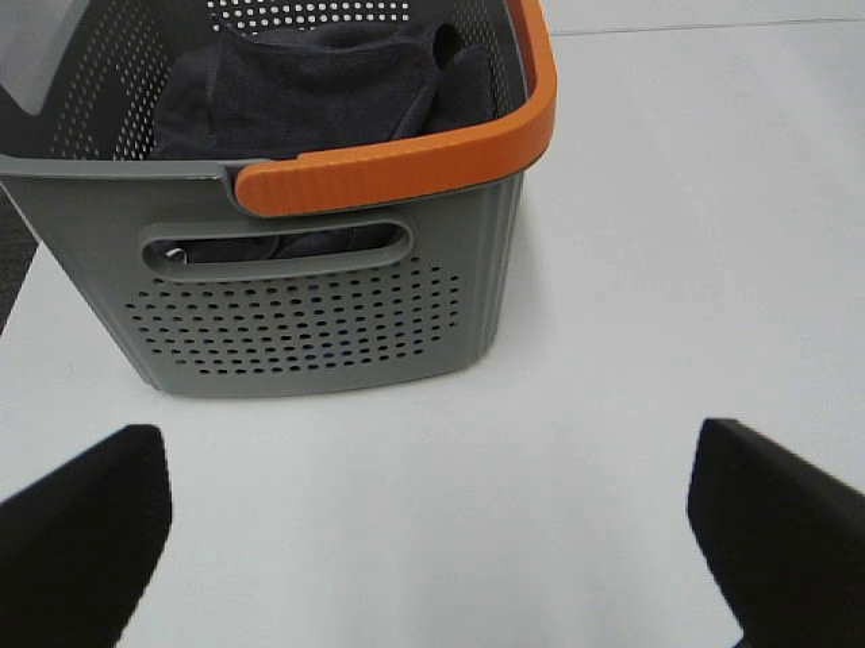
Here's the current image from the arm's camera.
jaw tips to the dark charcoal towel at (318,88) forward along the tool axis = 0.35 m
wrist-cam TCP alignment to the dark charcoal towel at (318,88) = 0.07 m left; 0.04 m up
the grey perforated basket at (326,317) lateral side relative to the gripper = left
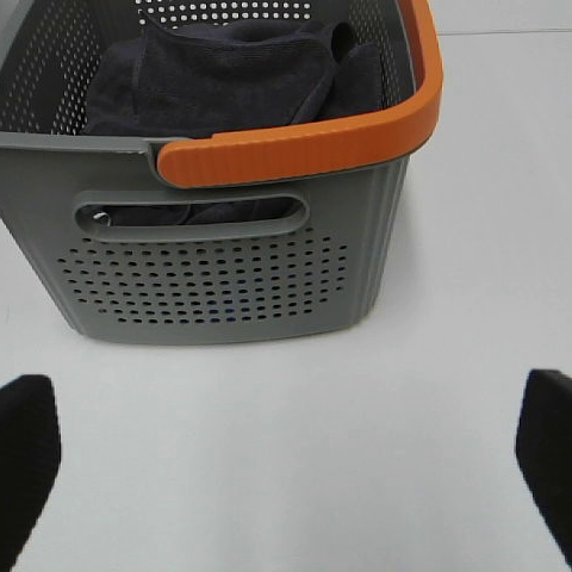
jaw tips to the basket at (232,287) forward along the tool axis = 0.22 m
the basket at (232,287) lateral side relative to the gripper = left
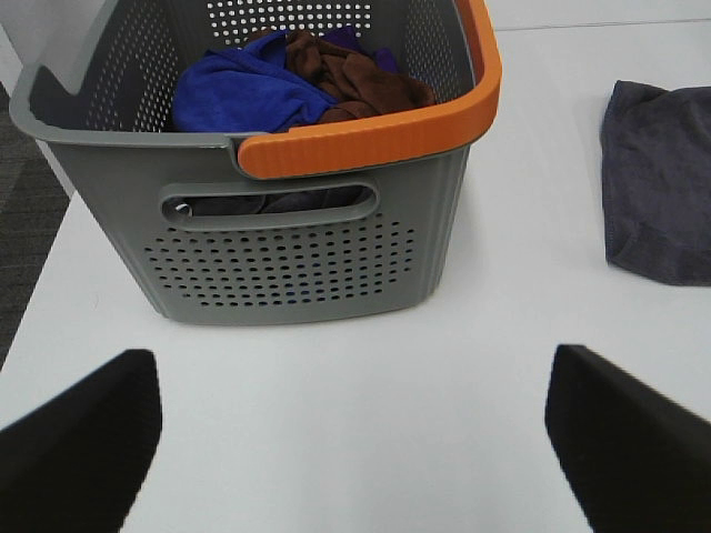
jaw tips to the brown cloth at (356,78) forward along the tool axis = 0.39 m
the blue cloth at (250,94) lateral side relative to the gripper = left
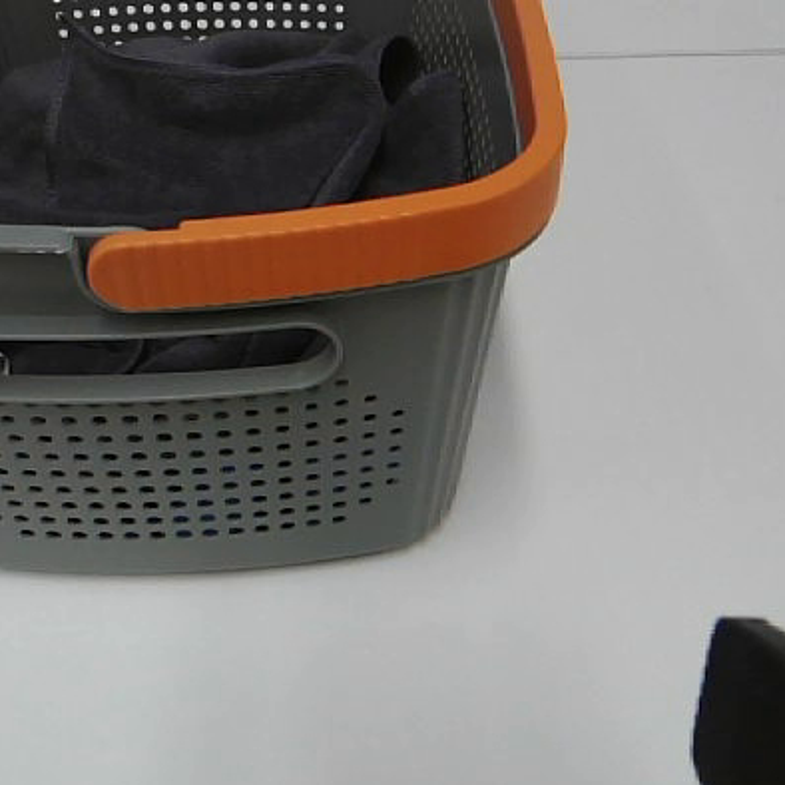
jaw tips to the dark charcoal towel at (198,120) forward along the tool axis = 0.36 m
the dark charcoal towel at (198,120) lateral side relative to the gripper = left
